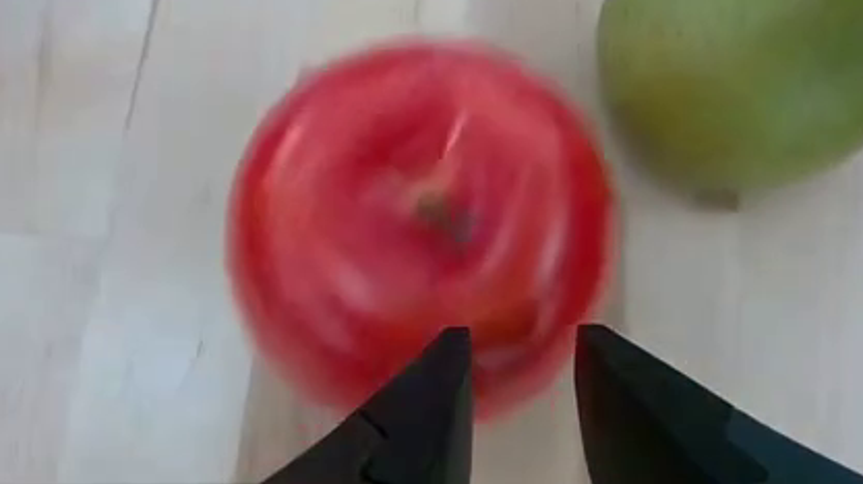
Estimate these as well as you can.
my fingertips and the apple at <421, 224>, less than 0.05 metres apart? Yes
